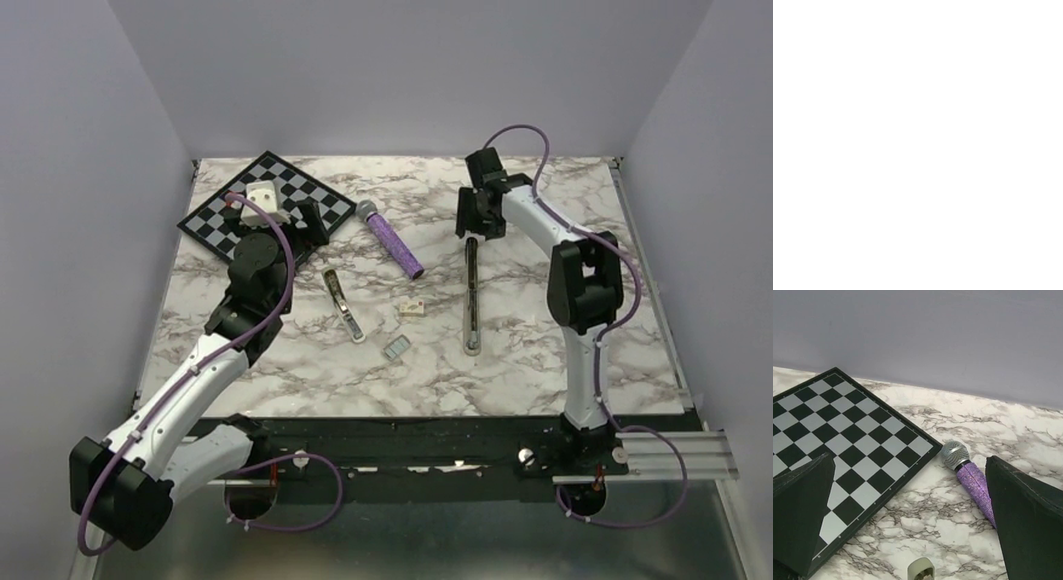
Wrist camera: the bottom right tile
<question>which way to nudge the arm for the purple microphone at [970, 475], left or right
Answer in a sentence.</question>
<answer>The purple microphone at [970, 475] lies to the gripper's right.</answer>
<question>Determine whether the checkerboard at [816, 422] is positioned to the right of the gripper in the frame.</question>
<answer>No</answer>
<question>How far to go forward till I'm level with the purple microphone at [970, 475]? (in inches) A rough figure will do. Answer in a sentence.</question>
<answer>For the fingertips to be even with the purple microphone at [970, 475], the arm must advance 6 in.</answer>
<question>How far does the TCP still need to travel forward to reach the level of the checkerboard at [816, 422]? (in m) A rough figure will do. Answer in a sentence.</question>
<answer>The fingertips would come level with the checkerboard at [816, 422] after a forward move of 0.25 m.</answer>
